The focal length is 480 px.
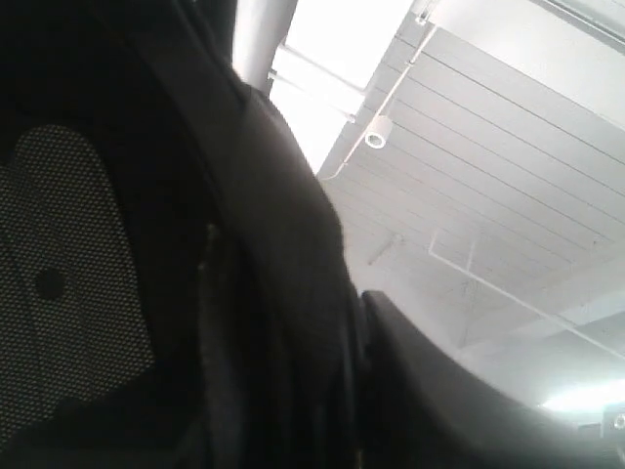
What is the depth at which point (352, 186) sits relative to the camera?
4439mm

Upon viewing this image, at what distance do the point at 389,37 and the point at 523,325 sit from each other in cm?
328.3

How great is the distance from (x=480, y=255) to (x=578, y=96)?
7.933ft

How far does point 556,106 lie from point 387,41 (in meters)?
1.469

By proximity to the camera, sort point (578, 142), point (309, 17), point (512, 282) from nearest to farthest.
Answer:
point (309, 17) < point (578, 142) < point (512, 282)

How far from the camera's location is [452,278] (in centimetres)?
478.5

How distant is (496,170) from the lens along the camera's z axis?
3.599 metres

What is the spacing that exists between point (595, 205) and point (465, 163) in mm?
930

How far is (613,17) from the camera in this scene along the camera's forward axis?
1.835m

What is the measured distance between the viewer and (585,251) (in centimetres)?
377.5

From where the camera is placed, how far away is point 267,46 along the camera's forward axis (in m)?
2.754

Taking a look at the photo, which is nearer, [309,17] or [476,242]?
[309,17]

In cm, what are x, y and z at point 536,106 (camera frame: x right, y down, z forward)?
(144.2, -67.6, 310.5)

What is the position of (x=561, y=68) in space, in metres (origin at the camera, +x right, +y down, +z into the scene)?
(1.067, -0.614, 2.074)

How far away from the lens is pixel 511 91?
3108mm

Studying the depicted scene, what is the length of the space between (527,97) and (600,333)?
232.4cm

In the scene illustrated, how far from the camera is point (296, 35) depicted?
239.4 cm

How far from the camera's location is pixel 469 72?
10.294 ft

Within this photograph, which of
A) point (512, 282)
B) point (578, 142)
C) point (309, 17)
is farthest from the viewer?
point (512, 282)

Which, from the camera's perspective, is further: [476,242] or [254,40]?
[476,242]

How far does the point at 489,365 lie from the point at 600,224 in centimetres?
217.5

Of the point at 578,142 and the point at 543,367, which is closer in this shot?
the point at 578,142

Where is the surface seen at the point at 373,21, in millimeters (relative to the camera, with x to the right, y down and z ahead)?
(275, -855, 2155)
